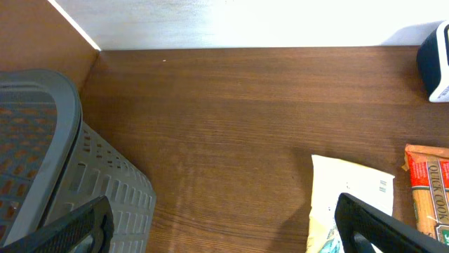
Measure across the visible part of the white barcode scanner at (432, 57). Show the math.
Real size ≈ 12.2 cm
Opposite edges: (432, 32), (432, 101)
Apparent size = 101 − 32 = 69 px
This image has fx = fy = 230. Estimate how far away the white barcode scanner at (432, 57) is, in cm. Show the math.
Distance from the camera = focal length × real size ÷ apparent size = 230 × 12.2 ÷ 69 = 40.7 cm
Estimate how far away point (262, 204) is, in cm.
40.0
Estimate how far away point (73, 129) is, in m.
0.176
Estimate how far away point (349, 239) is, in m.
0.084
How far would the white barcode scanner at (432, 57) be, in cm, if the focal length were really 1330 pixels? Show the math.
Distance from the camera = focal length × real size ÷ apparent size = 1330 × 12.2 ÷ 69 = 235.2 cm
